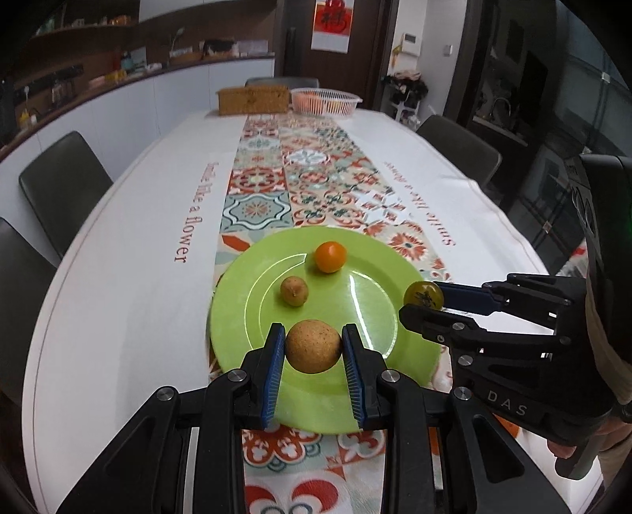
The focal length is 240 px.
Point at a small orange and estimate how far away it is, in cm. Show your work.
Location: (330, 256)
Endpoints: (318, 268), (342, 245)
Size in the image = √((342 − 318)² + (268 − 245)²) = 33 px
Physical size ≈ 3.5 cm
Depth = focal length × physical size ÷ size in the image = 240 × 3.5 ÷ 33 = 25.5 cm
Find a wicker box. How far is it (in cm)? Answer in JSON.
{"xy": [251, 99], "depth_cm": 67.1}
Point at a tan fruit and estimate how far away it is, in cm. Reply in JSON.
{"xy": [312, 345], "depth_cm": 10.6}
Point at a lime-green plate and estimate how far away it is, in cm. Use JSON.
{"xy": [365, 293], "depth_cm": 24.8}
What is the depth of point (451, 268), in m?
0.294
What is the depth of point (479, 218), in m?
0.401
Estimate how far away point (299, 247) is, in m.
0.269
